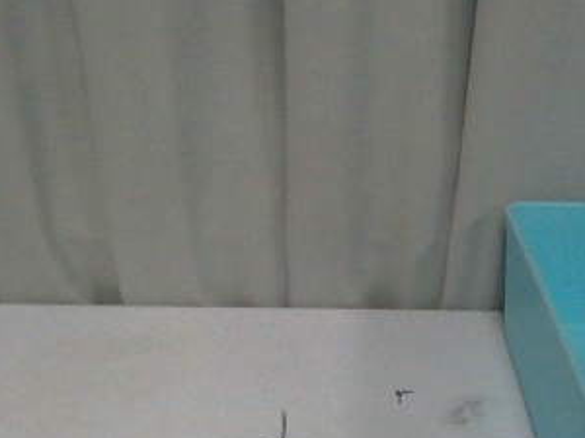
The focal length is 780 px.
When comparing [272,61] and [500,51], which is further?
[272,61]

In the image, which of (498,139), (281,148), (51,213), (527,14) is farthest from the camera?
(51,213)

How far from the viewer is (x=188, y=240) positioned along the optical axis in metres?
0.596

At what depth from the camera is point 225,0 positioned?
510mm

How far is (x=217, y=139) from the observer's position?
1.818ft

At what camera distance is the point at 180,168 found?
56.2 cm

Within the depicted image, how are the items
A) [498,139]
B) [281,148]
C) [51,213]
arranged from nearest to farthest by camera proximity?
[498,139] < [281,148] < [51,213]

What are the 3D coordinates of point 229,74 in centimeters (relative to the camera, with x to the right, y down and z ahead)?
(-4.1, -9.5, 53.3)

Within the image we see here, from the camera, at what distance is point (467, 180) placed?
54.4cm

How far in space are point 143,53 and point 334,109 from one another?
0.422ft

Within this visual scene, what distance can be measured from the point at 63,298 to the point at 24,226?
0.072 m

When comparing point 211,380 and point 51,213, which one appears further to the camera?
point 51,213

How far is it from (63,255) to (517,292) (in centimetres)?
34.8

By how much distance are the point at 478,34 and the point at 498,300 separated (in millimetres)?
214

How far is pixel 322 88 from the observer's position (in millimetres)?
525

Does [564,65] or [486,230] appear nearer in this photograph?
[564,65]

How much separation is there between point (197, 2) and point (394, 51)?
12.8 centimetres

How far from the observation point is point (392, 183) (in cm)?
55.7

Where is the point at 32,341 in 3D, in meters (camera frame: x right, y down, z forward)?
(-0.197, 0.094, 0.595)

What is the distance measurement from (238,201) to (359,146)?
0.099m

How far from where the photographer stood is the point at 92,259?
2.048ft

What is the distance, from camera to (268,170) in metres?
0.565

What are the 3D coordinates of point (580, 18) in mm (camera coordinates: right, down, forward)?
(177, -123, 483)
